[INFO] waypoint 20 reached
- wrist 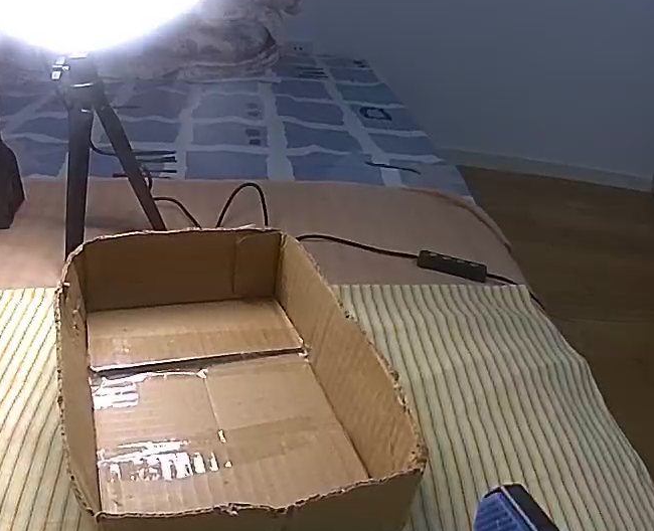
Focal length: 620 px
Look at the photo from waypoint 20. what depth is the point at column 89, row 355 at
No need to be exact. 16 inches.
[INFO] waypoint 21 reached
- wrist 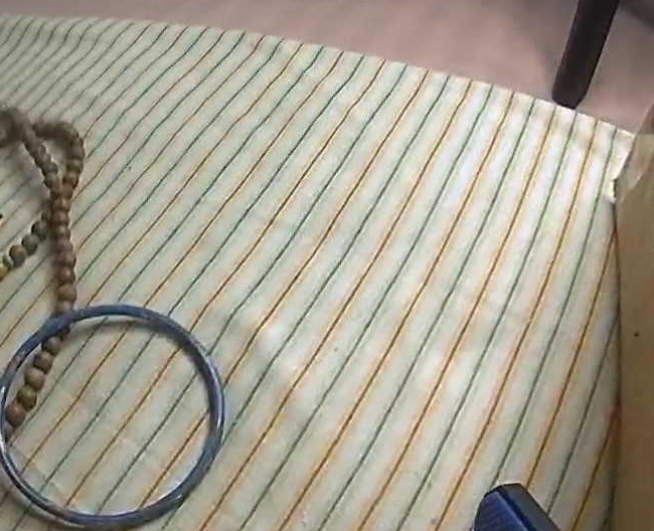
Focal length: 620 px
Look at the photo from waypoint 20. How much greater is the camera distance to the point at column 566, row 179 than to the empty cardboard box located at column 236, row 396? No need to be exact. 64 inches.
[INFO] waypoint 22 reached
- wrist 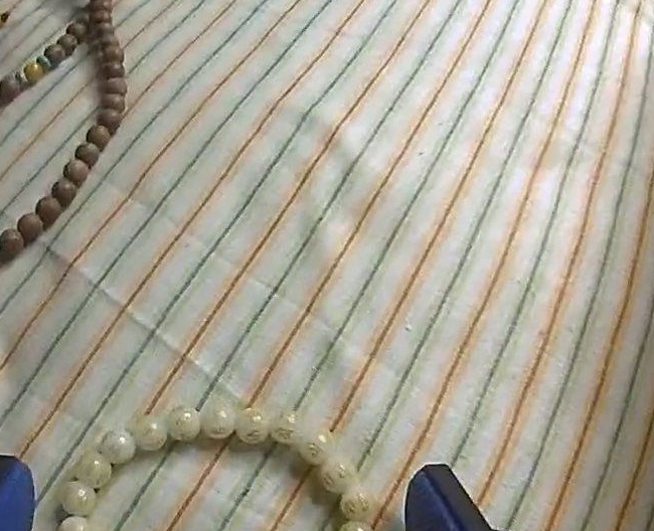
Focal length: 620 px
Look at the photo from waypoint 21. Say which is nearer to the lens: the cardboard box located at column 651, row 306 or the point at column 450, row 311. The cardboard box located at column 651, row 306.
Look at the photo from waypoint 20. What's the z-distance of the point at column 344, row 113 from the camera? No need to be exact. 46 inches.
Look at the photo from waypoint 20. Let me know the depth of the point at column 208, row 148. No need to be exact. 35 inches.
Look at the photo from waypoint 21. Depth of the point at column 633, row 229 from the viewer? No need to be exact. 7 inches.
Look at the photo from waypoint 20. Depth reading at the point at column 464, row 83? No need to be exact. 73 inches.
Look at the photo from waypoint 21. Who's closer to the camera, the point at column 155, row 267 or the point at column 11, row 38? The point at column 155, row 267.
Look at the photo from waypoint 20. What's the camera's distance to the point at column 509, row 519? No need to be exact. 4 inches.
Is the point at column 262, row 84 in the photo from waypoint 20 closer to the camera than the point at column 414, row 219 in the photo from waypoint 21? No.
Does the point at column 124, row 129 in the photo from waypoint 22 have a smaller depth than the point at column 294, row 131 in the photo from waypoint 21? Yes.
